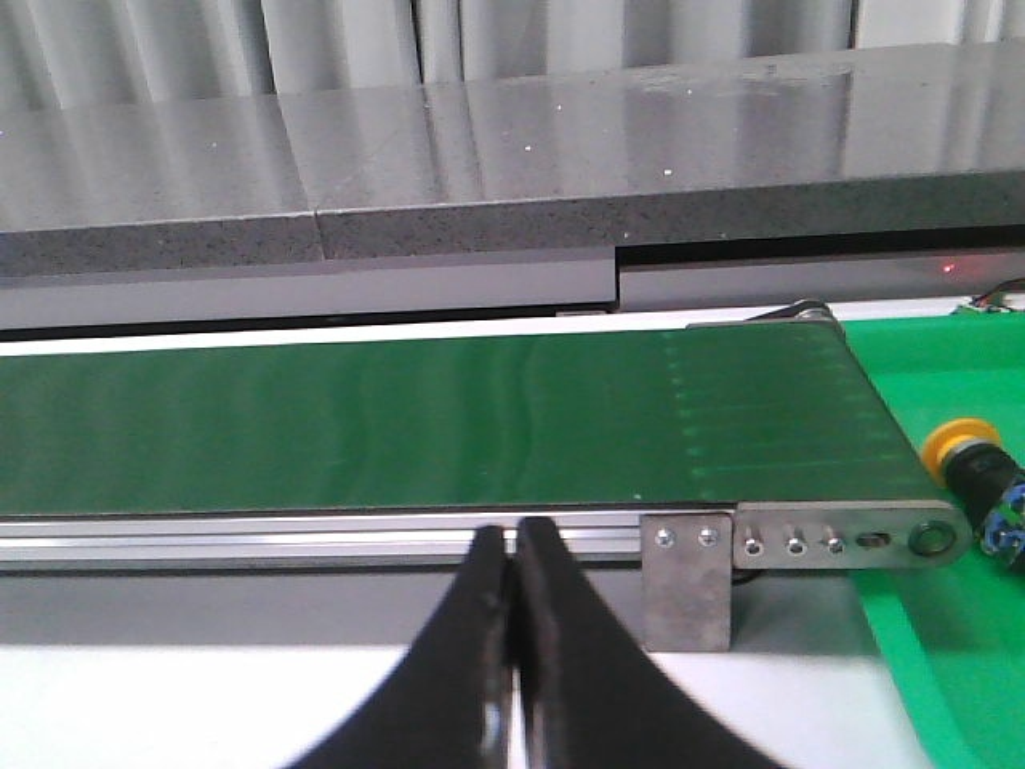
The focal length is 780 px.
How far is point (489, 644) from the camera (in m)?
0.081
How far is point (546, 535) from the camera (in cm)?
10.8
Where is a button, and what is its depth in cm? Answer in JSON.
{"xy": [972, 457], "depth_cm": 35.2}
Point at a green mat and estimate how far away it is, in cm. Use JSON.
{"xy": [945, 609], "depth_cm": 31.4}
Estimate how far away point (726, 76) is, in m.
0.960
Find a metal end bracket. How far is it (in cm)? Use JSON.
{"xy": [689, 579], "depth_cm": 29.8}
